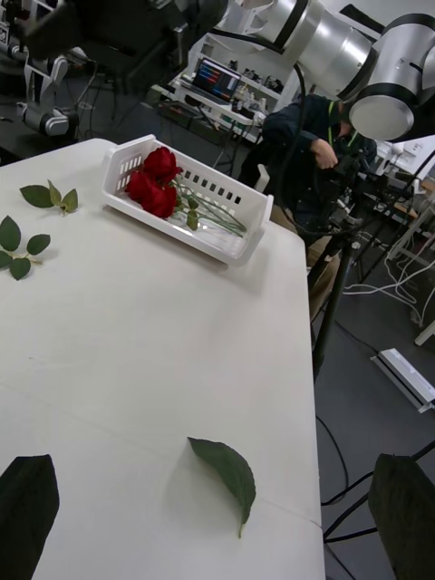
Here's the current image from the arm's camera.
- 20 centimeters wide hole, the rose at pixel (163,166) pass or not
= Yes.
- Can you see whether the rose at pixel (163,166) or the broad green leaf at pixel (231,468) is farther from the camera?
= rose
